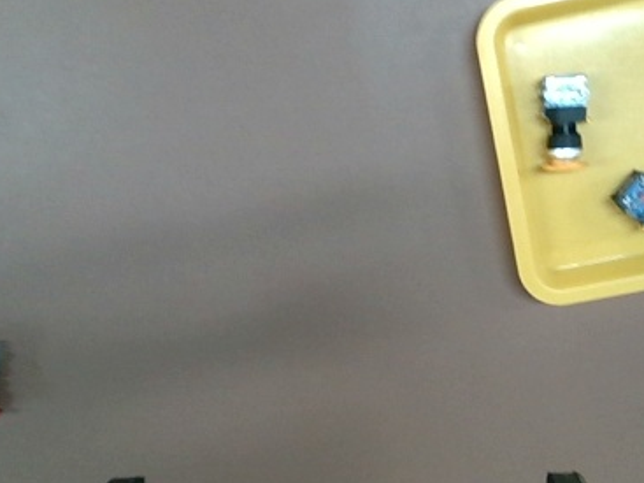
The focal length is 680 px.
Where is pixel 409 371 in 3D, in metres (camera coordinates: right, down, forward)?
(0.084, 0.124, 0.643)

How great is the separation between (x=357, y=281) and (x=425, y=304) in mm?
67

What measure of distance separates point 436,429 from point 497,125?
0.975ft

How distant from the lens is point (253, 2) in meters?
0.589

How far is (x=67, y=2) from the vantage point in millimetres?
615

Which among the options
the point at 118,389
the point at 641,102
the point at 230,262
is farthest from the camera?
the point at 118,389

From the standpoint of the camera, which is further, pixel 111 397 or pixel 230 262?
pixel 111 397

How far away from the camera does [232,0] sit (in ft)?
1.940

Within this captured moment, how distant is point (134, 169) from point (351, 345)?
0.847 feet

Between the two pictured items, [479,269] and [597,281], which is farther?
[479,269]

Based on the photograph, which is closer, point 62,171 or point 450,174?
point 450,174

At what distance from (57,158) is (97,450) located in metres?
0.296

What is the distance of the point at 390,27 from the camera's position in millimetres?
575

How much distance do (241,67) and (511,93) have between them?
236 mm

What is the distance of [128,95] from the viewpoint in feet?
2.052

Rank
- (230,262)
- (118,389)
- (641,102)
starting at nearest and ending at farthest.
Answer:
1. (641,102)
2. (230,262)
3. (118,389)

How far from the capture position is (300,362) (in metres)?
0.659

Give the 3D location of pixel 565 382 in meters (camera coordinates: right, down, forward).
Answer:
(0.230, 0.133, 0.621)

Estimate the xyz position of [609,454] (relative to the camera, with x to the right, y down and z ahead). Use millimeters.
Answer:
(278, 206, 630)

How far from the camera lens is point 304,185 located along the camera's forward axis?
0.618 meters

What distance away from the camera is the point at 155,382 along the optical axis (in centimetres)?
68.7

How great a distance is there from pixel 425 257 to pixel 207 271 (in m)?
0.204

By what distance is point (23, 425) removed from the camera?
2.367ft
